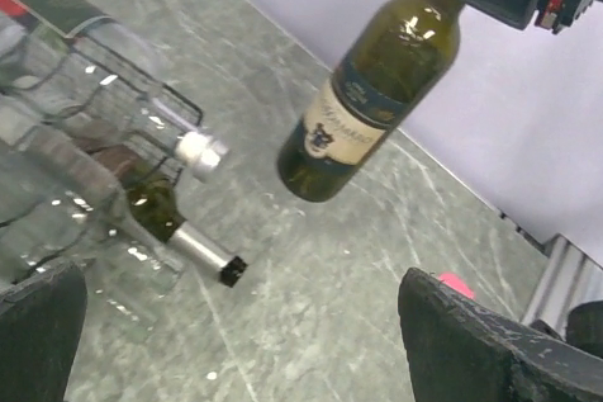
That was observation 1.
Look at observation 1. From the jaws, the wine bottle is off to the right as seen in the photo.
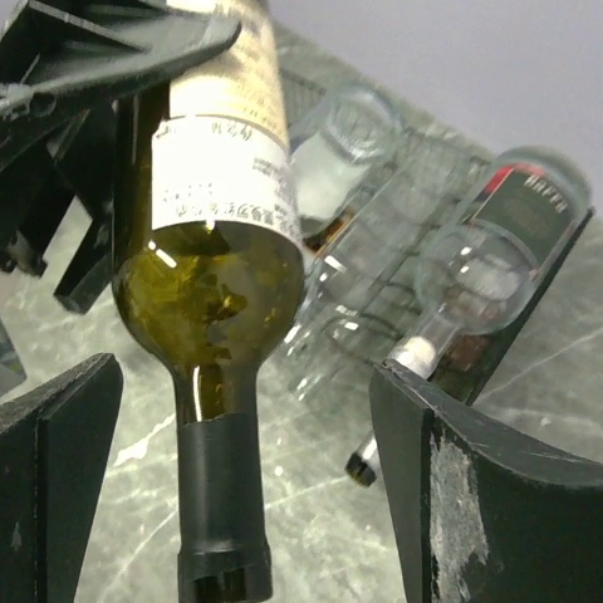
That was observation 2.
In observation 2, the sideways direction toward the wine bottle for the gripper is left.
